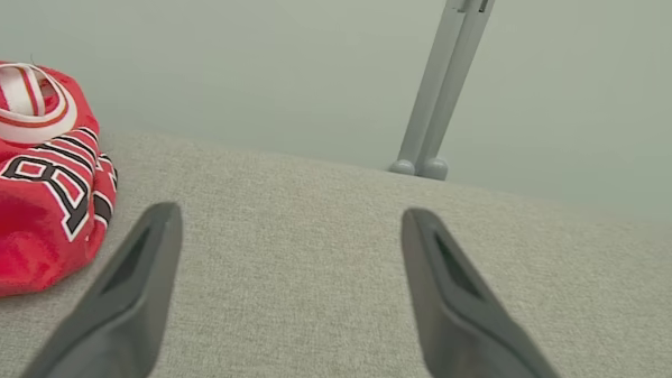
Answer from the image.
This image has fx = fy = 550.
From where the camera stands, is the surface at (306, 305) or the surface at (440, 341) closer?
The surface at (440, 341)
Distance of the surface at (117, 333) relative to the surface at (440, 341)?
4.6cm
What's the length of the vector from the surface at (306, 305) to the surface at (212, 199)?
11.3cm
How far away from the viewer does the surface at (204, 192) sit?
37.1cm
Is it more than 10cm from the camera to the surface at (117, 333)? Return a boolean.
False
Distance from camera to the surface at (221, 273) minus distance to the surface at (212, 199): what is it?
-6.6cm
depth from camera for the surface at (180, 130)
74.0cm
